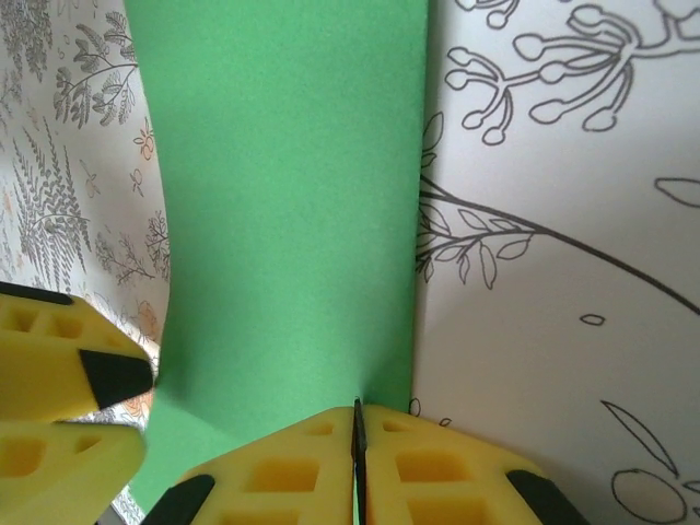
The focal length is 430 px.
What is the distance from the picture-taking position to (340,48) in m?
0.076

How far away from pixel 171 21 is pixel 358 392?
0.103 m

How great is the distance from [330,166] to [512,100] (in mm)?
36

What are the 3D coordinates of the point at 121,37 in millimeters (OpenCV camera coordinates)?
(-74, -72, 135)

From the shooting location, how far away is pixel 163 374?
0.517ft

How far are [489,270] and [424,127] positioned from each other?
0.084 feet

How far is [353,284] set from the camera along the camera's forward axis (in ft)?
0.287

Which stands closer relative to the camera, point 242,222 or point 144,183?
point 242,222

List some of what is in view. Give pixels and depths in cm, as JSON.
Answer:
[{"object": "paper", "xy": [284, 197], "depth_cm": 9.5}]

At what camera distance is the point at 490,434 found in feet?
0.241

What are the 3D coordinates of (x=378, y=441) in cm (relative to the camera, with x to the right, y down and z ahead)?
(0.4, 3.1, 7.3)

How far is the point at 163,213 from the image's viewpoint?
0.140 meters

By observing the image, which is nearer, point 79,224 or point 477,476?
point 477,476

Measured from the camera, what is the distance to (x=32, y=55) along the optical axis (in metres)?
0.199

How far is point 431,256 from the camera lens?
7.4 centimetres

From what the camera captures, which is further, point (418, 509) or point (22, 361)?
point (22, 361)

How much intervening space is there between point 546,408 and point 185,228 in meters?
0.108

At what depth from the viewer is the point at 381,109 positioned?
2.90 inches
